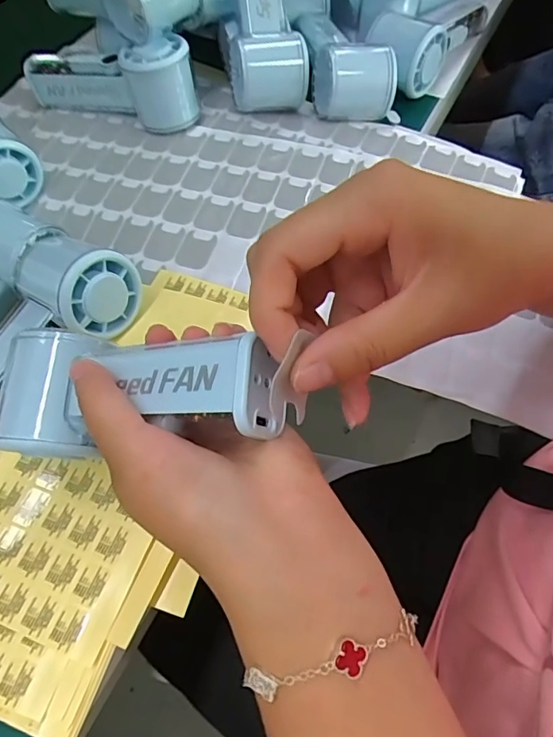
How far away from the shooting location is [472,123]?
0.768m

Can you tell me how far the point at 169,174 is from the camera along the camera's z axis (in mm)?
410

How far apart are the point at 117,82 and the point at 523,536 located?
1.560 feet

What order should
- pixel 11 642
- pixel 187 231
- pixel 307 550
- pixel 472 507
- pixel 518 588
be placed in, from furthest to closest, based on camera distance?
pixel 472 507 → pixel 187 231 → pixel 518 588 → pixel 11 642 → pixel 307 550

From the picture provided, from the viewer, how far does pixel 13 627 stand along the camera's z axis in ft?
0.806

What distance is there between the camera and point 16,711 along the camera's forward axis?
23.0 cm

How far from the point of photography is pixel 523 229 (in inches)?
6.55

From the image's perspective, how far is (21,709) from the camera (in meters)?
0.230

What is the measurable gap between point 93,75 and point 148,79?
2.37 inches

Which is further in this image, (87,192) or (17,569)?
(87,192)

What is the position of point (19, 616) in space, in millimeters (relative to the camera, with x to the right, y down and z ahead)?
(-129, 125, 248)

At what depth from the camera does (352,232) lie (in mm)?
159

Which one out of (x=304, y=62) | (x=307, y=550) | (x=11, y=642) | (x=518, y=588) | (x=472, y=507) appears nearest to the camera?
(x=307, y=550)

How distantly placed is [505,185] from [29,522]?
427mm

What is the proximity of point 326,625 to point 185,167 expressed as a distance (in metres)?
0.372

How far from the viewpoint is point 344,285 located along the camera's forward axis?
0.203 meters

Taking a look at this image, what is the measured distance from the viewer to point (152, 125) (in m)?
0.437

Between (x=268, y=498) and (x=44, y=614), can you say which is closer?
(x=268, y=498)

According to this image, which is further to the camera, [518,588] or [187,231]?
[187,231]

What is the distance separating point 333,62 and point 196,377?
340mm

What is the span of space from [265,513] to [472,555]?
25.0 centimetres

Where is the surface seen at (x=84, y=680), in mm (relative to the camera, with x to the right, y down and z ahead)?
(-92, 150, 237)

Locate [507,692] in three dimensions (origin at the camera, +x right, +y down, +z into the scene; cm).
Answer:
(13.2, 18.5, 28.1)
